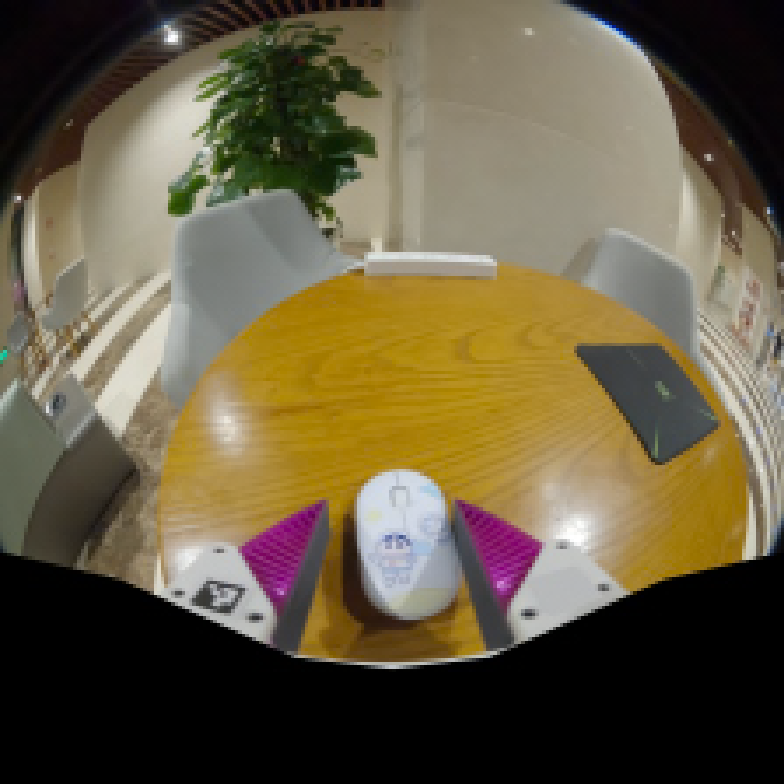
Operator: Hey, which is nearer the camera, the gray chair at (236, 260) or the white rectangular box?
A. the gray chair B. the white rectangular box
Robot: B.
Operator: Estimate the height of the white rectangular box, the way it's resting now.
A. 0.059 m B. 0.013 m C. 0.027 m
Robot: C.
